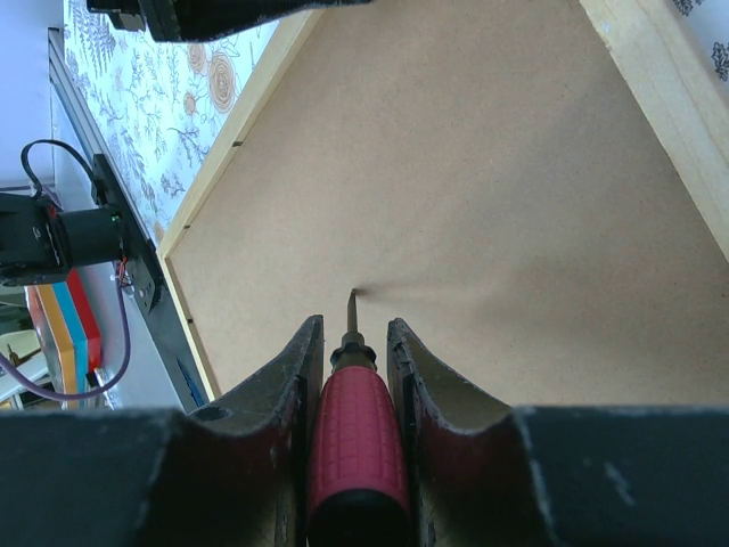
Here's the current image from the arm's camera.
How far off is point (720, 218) from whoever took this picture?
(A) 27 mm
(B) 13 mm
(C) 118 mm
(D) 57 mm
=> (C)
what is distance of point (59, 433) to the camera
(A) 33 mm
(B) 56 mm
=> (A)
What's the distance from my viewpoint to point (633, 254)?
(A) 140 mm
(B) 93 mm
=> (A)
which one closer to camera, point (533, 29) or point (392, 204)?
(A) point (392, 204)
(B) point (533, 29)
=> (B)
is point (312, 522) nearer to camera compared to point (285, 185)
(A) Yes
(B) No
=> (A)
What distance separates point (392, 204) from point (533, 29)?
(A) 90 mm
(B) 327 mm
(C) 624 mm
(D) 172 mm
=> (A)
